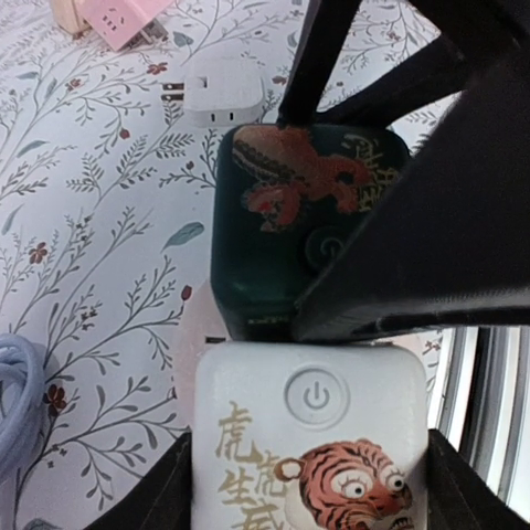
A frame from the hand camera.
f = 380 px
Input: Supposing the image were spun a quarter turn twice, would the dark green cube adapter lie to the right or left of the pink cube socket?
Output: Left
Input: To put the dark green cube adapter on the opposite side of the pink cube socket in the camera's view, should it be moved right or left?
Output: Left
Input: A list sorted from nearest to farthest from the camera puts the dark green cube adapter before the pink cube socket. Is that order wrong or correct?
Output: Correct
